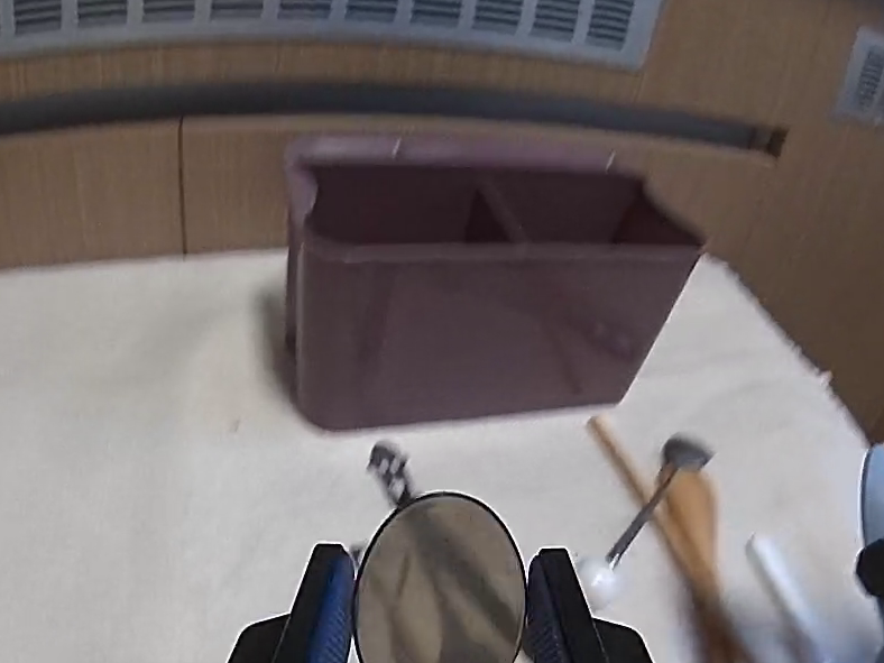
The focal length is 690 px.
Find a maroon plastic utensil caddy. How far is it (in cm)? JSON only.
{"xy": [456, 278], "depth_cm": 27.2}
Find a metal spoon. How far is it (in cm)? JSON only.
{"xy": [443, 587], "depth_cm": 12.7}
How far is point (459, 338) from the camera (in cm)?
29.8
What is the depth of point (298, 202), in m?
0.270
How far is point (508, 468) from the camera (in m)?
0.329
